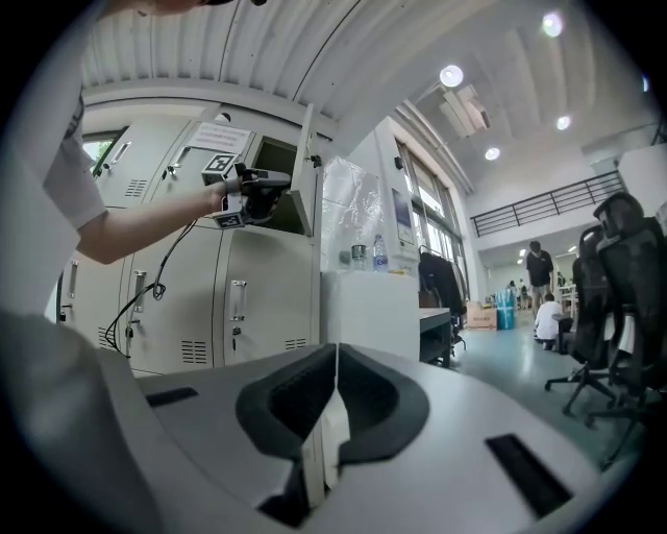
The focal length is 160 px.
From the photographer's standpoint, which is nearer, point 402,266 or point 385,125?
point 402,266

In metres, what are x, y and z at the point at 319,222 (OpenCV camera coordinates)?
(-0.068, -0.171, 0.582)

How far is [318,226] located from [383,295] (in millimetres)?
370

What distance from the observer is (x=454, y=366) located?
1455 millimetres

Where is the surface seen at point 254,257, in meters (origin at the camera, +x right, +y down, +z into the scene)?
(-0.245, -0.032, 0.436)

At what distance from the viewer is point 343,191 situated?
768mm

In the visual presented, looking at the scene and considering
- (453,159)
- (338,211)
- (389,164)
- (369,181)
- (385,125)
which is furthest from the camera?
(453,159)

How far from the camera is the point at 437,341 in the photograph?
1253 millimetres

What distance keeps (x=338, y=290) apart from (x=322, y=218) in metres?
0.334

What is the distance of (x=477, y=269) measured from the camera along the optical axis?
11.795 ft

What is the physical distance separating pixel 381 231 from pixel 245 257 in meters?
0.708

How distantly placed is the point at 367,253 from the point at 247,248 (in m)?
0.493

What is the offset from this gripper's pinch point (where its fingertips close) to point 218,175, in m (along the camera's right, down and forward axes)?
(-0.228, -0.235, 0.135)

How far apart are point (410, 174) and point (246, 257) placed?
3.581 meters

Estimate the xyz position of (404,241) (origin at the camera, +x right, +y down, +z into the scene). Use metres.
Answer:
(0.741, -0.289, 1.644)

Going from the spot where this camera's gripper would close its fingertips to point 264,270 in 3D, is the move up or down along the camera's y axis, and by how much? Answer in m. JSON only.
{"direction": "up", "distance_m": 0.044}

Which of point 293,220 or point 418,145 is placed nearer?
point 293,220

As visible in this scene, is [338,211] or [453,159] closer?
[338,211]

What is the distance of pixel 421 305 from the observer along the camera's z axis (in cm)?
157.0

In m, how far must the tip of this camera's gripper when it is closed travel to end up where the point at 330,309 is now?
0.437

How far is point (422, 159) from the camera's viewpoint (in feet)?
11.262

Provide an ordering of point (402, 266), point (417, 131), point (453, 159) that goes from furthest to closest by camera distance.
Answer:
point (453, 159), point (417, 131), point (402, 266)

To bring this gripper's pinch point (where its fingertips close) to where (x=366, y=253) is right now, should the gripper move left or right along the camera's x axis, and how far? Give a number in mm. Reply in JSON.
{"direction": "right", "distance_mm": 130}

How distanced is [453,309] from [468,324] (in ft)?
7.412

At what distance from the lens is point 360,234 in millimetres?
773

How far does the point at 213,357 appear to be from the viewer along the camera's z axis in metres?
0.325

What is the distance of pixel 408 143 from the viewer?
121.36 inches
